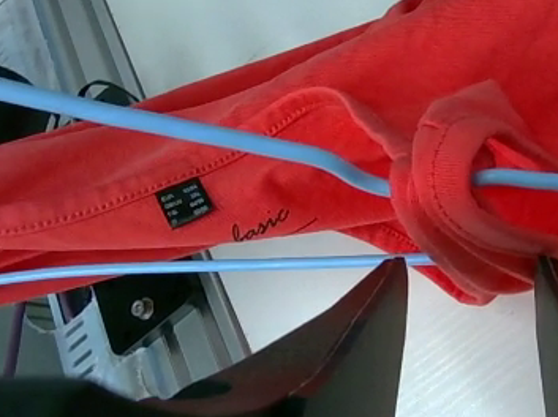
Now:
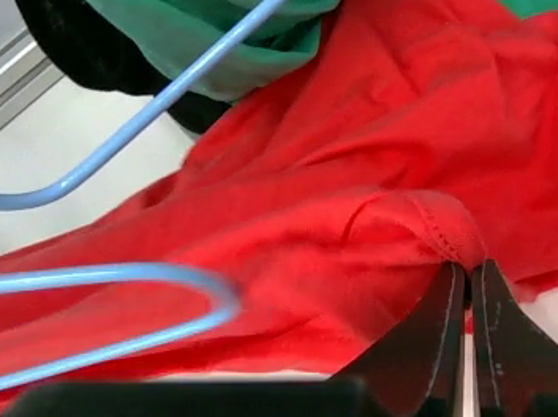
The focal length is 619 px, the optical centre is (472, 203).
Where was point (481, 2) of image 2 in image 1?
out of view
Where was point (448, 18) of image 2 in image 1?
out of view
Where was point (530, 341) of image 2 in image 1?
on the gripper
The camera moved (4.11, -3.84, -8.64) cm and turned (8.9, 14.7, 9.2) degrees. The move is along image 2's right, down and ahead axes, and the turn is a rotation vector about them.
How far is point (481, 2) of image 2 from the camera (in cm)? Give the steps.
Match in image 1: out of view, so can't triangulate
Estimated depth ≈ 39.1 cm
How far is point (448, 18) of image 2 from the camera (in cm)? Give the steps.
Match in image 1: out of view, so can't triangulate
Estimated depth ≈ 37.9 cm
